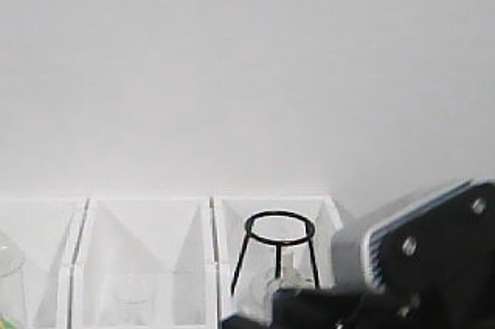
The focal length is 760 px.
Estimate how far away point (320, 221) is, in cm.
97.9
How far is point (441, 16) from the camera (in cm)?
90.9
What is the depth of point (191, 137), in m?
0.963
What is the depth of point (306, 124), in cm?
95.2
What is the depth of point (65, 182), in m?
0.975
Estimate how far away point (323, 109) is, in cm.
94.1
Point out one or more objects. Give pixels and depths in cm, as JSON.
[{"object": "small clear glass beaker", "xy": [134, 312], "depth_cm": 92.6}]
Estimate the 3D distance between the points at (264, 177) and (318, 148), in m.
0.078
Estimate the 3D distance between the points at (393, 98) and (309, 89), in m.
0.105
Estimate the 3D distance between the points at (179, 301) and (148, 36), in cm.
32.9
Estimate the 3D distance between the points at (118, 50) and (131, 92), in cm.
5.3
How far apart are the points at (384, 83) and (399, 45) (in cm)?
4.7
